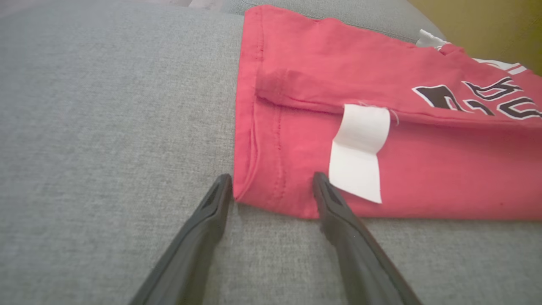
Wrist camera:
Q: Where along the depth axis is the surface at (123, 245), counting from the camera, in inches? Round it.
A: 3 inches
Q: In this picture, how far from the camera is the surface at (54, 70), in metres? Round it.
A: 0.13 metres
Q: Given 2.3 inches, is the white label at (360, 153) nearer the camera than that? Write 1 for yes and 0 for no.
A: 0
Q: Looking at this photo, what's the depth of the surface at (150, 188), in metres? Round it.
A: 0.09 metres
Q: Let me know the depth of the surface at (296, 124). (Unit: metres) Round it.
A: 0.12 metres
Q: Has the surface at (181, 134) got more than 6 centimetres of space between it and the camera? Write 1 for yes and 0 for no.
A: 1
